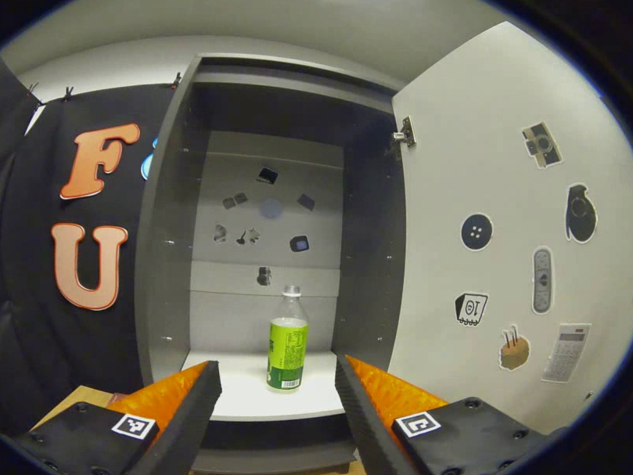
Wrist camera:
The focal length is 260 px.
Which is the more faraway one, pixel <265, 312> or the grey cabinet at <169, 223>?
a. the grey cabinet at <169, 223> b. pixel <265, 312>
b.
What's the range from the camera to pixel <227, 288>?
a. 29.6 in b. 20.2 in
b.
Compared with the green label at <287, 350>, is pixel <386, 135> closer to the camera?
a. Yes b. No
b.
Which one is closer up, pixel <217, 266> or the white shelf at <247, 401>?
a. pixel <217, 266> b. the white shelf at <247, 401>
b.
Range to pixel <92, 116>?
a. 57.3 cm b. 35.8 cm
a.
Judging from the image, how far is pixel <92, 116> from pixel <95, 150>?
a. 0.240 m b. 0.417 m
a.
